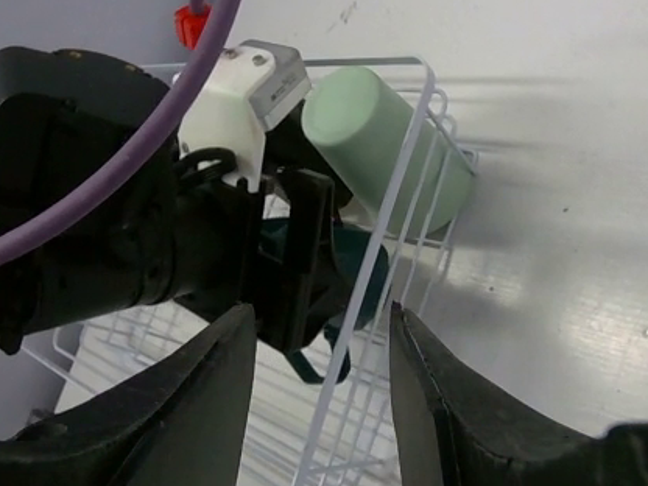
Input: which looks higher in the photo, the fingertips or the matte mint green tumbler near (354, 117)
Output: the matte mint green tumbler near (354, 117)
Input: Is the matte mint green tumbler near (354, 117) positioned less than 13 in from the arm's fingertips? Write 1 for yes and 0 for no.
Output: 1
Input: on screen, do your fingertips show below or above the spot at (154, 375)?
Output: above
